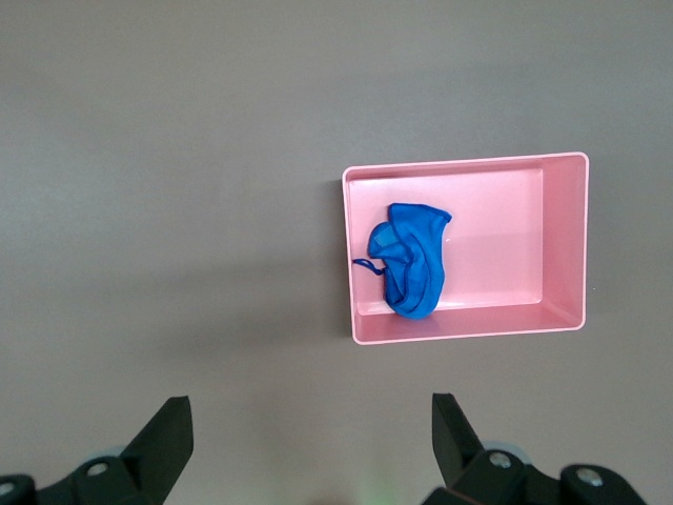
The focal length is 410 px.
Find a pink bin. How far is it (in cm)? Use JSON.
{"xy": [515, 237], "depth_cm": 64.2}
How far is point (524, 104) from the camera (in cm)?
61.2
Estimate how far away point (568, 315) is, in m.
0.591
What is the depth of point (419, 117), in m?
0.616
